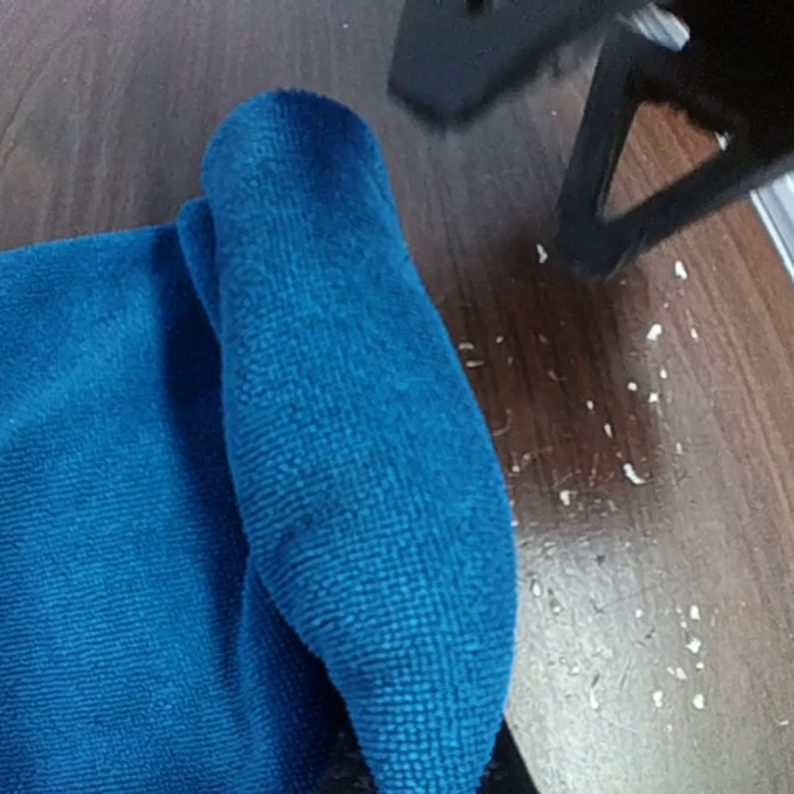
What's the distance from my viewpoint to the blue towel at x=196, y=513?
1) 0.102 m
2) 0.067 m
1
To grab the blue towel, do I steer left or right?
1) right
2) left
2
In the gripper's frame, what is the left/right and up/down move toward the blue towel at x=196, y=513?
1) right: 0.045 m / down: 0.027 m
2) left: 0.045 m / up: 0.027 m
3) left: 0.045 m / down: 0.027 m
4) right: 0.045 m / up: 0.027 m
2
